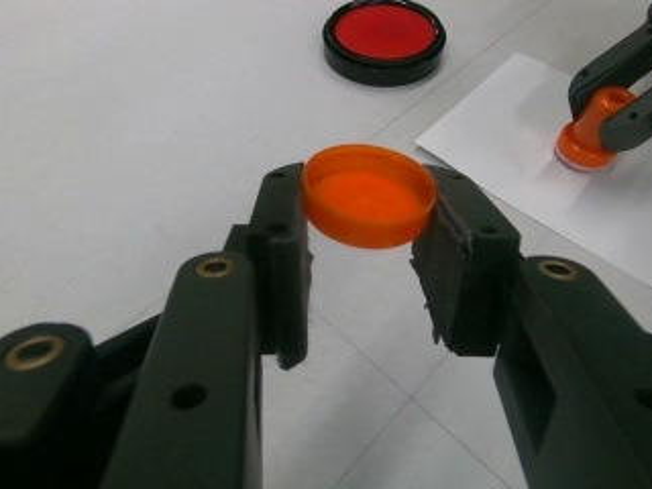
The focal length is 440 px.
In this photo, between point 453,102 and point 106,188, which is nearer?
point 106,188

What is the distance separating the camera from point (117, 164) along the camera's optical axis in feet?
0.69

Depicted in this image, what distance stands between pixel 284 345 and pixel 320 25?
0.799ft

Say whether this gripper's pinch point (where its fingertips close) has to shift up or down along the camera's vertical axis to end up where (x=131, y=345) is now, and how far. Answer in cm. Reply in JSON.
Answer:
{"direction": "down", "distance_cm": 2.1}

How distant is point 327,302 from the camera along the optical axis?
0.555 feet

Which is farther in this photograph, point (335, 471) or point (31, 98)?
point (31, 98)

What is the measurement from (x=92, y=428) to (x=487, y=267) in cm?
6.9

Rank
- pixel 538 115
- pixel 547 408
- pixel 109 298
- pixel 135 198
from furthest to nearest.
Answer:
1. pixel 538 115
2. pixel 135 198
3. pixel 109 298
4. pixel 547 408

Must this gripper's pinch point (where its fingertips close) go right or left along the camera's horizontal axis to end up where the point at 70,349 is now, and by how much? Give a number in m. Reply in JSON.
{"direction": "left", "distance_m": 0.040}

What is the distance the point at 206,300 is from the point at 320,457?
0.09 m

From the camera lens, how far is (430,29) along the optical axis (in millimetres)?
248

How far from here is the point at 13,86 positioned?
0.798ft

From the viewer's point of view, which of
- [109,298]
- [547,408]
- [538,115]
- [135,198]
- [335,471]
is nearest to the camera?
[547,408]

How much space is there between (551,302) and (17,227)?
0.21m

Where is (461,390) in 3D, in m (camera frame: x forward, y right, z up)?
(0.150, 0.046, -0.050)

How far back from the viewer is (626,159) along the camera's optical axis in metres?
0.21

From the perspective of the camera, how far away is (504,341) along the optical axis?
0.08 m

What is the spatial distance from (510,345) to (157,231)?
15.3 centimetres

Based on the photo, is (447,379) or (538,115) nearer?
(447,379)

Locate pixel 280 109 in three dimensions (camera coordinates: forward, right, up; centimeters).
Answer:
(23.0, -2.4, 7.0)

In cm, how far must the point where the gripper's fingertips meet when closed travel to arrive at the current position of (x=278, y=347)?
3.6

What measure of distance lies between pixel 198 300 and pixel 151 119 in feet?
0.62

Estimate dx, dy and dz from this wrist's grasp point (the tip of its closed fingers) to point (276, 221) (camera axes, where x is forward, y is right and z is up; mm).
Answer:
(-25, -15, 0)

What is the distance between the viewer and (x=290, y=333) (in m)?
0.08

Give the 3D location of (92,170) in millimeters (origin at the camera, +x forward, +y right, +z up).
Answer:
(208, -109, 35)

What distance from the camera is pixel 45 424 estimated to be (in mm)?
49

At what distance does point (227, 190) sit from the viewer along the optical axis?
0.658 feet
